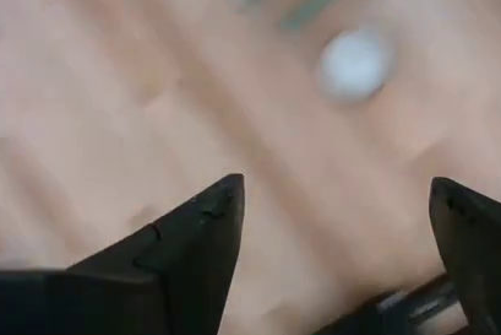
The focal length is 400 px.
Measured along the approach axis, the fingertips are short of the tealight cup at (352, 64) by 235 mm.
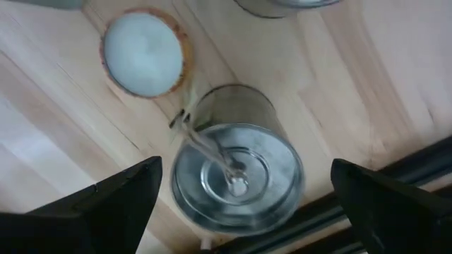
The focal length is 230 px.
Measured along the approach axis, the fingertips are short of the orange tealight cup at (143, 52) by 72 mm.
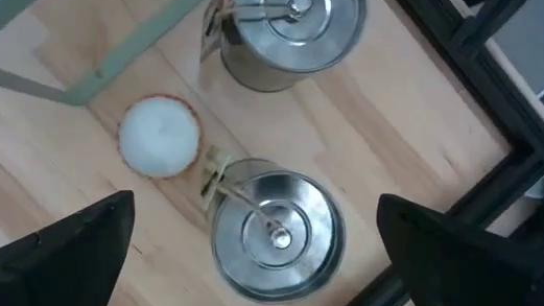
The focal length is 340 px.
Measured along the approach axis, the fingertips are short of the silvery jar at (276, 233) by 66 mm.
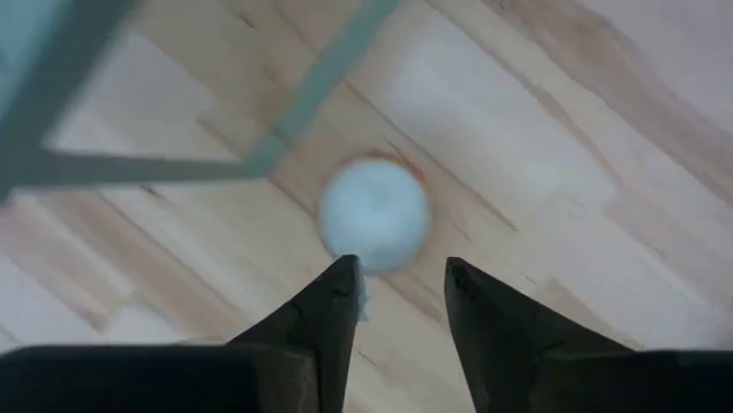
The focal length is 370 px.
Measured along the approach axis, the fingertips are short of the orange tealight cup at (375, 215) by 74 mm.
